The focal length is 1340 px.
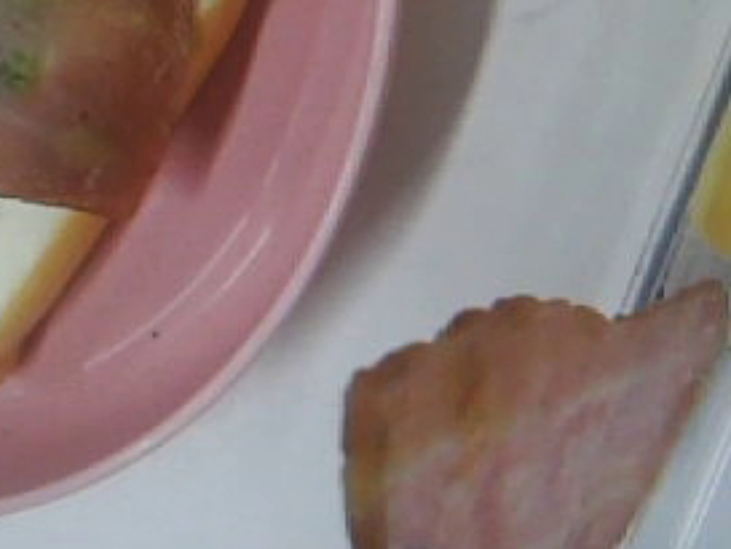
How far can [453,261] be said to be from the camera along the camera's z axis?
0.817 ft

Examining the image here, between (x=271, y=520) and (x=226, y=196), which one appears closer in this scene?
(x=226, y=196)

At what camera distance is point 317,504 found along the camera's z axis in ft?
0.870

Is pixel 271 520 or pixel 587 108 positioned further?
pixel 271 520

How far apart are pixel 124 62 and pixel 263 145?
0.032 metres

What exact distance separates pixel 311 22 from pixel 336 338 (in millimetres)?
61

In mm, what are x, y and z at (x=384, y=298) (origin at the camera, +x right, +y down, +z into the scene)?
(4, 5, 253)

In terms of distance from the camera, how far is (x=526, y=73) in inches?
9.42

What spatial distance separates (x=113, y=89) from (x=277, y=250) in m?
0.038

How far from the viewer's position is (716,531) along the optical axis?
0.249 meters

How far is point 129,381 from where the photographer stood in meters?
0.254

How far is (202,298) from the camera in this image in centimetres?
25.0

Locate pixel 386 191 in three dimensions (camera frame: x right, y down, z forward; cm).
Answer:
(0.4, -1.5, 24.9)

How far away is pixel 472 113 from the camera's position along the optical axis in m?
0.243

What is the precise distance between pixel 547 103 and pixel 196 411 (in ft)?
0.271

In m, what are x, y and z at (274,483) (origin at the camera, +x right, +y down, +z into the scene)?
(-0.018, 0.042, 0.266)

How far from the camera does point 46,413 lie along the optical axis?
259 mm

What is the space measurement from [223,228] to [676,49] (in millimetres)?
87

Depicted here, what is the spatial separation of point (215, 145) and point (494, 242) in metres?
0.054

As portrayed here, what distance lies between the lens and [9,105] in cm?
22.4
